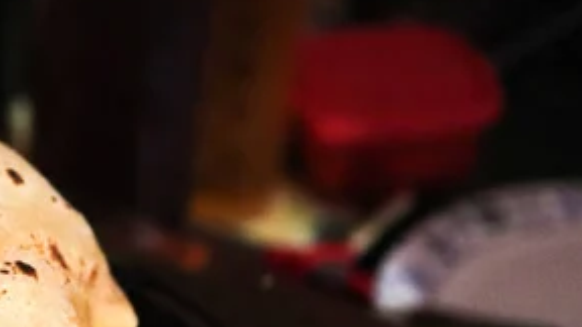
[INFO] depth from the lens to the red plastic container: 980 mm
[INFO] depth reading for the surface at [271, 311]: 738 mm
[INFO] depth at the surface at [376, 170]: 977 mm
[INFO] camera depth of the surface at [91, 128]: 867 mm
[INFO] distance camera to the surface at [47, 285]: 587 mm
